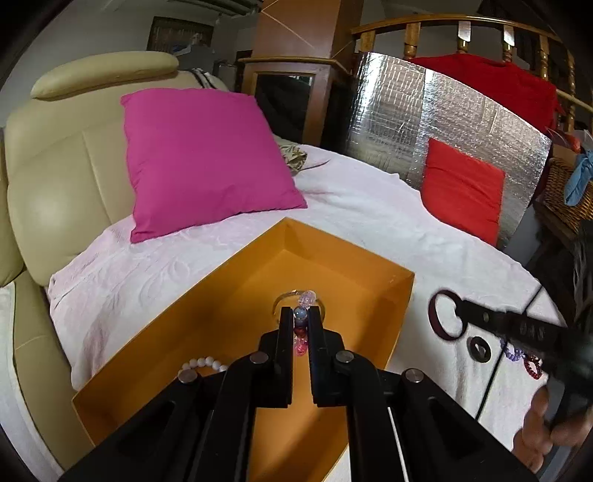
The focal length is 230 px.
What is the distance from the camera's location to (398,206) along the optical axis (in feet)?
1.916

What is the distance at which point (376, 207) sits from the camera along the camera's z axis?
0.577 meters

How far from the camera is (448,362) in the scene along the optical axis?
0.231m

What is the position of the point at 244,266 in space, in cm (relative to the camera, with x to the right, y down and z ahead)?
(-6.5, 1.5, 28.1)

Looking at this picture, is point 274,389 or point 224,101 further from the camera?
point 224,101

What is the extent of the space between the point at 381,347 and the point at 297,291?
128mm

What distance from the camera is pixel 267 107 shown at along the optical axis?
33.21 inches

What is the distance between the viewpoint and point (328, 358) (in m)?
0.079

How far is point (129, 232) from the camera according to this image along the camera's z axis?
348 millimetres

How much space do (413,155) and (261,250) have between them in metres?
0.923

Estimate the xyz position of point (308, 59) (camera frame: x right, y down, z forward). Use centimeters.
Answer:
(4.8, -75.1, 63.5)

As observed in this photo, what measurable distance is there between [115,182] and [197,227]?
0.214 meters

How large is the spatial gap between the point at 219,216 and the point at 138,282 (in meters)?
0.200

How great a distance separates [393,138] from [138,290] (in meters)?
1.071

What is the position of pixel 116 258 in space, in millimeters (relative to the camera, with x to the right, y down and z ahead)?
(-305, 5, 301)

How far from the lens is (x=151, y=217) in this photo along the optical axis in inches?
13.18

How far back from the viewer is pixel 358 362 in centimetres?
7.3

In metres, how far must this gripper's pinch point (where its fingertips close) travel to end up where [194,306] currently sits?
0.144

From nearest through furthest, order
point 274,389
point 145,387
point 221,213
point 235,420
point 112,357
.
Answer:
1. point 235,420
2. point 274,389
3. point 112,357
4. point 145,387
5. point 221,213

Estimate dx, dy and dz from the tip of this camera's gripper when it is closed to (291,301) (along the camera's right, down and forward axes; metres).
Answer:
(-0.005, 0.024, 0.151)

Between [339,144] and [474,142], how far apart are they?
26.00 inches

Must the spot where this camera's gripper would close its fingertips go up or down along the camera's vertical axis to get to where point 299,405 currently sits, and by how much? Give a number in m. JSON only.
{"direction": "down", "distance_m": 0.109}

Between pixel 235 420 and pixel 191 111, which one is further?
pixel 191 111

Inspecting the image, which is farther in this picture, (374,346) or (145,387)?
(374,346)

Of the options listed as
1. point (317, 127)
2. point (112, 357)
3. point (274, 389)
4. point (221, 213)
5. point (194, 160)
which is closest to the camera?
point (274, 389)

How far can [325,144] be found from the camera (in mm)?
929

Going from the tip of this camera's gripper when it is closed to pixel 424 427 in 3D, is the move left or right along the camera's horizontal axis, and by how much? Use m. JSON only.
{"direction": "right", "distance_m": 0.034}
